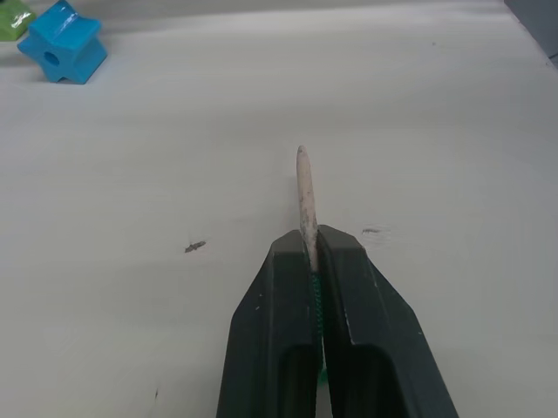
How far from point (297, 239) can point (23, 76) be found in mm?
203

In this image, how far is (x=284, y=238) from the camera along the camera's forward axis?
86 mm

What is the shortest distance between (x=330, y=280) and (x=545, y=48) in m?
0.19

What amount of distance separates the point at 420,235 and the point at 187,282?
0.259ft

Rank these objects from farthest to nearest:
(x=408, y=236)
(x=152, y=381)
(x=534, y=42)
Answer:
(x=534, y=42), (x=408, y=236), (x=152, y=381)

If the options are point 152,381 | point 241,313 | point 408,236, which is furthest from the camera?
point 408,236

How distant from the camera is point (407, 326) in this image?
6.3cm

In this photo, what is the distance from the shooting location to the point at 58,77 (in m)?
0.18

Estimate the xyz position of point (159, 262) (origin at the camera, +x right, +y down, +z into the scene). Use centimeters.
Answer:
(-4.1, 1.9, 11.6)

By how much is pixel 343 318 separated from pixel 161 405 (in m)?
0.06

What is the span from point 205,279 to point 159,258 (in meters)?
0.02

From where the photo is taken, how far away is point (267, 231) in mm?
119

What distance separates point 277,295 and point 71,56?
173 mm

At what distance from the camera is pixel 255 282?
0.07 m

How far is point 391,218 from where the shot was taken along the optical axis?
0.394 ft

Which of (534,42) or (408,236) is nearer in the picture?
(408,236)

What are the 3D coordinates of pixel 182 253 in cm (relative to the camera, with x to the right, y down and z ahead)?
(-3.3, 1.6, 11.7)

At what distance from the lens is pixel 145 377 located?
0.10 metres

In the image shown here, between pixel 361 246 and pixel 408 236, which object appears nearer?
pixel 361 246

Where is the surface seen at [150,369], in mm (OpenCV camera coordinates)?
(-37, 46, 96)

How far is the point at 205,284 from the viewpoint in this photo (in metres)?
0.11

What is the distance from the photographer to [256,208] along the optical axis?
12.5 centimetres

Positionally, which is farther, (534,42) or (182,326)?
(534,42)
